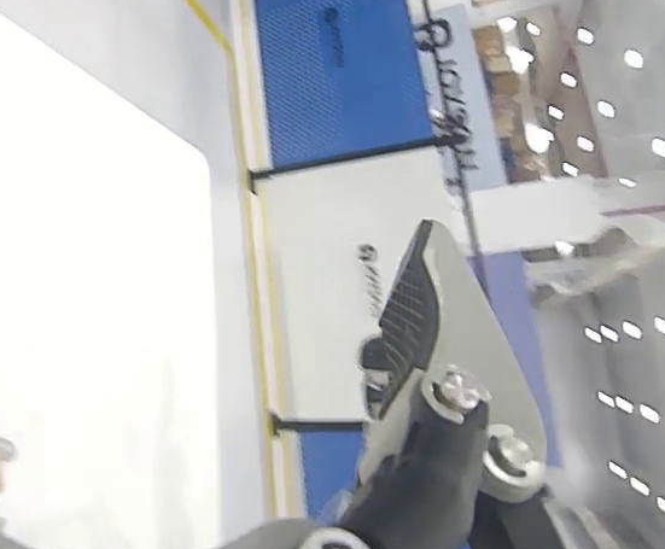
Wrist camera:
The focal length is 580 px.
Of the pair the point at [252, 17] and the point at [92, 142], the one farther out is the point at [252, 17].
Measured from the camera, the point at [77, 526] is 0.50 meters away.
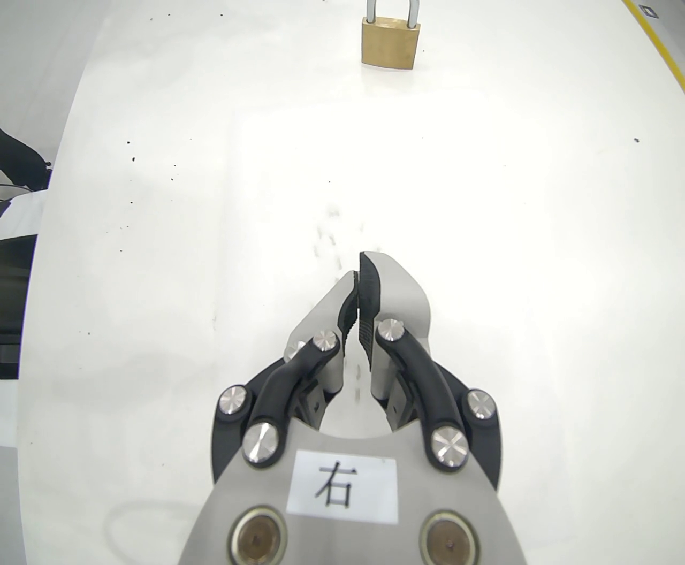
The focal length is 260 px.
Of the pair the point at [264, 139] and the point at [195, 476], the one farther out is the point at [264, 139].
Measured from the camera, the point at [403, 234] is 0.17 meters away.
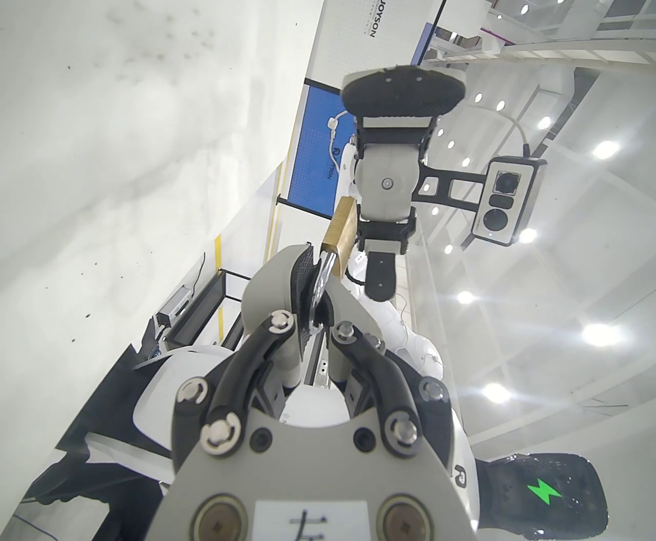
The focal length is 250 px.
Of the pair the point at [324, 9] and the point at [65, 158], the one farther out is the point at [324, 9].
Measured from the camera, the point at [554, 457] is 0.48 meters away.
